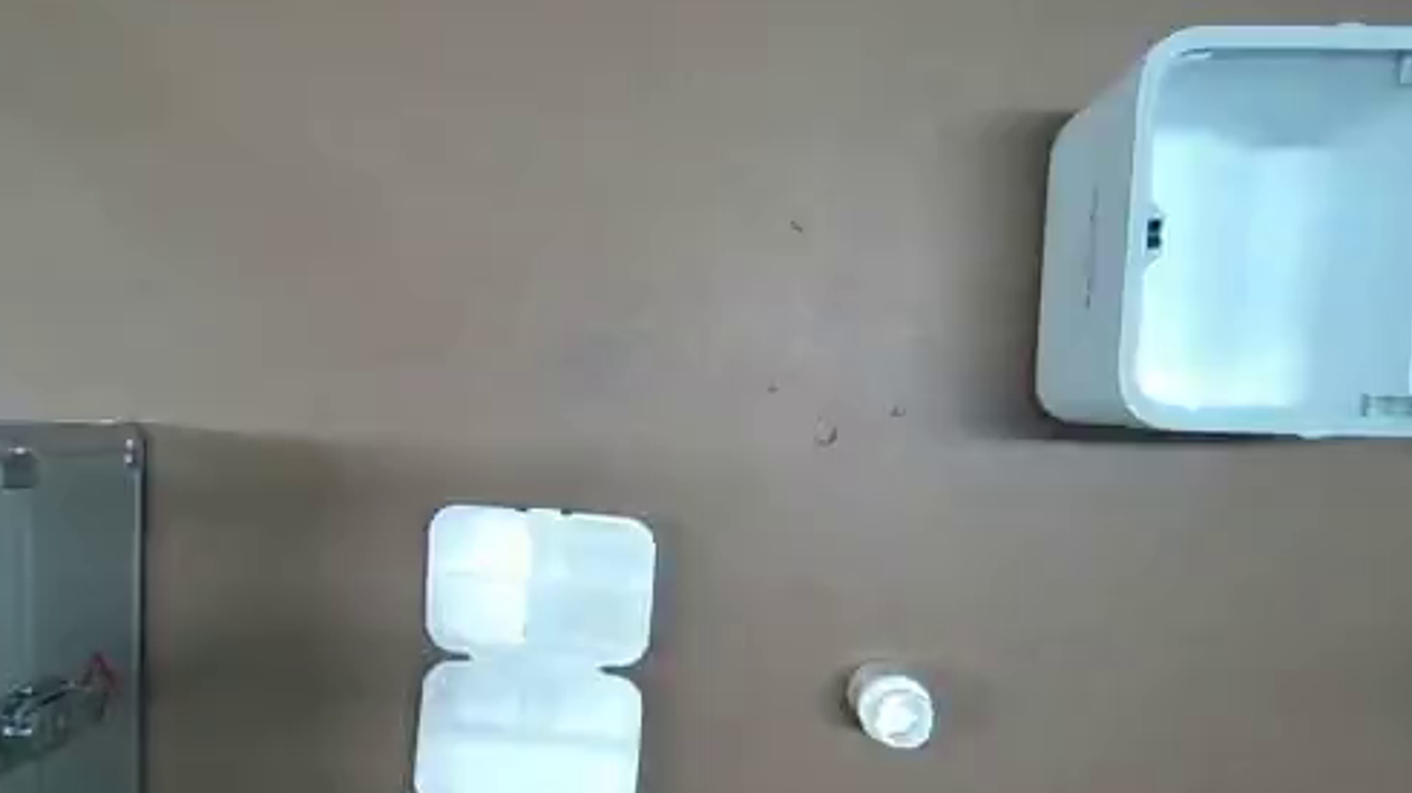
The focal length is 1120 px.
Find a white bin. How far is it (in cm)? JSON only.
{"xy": [1278, 216], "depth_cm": 51.4}
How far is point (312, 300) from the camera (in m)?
0.553
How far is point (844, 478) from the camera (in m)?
0.546
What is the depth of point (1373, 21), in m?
0.504
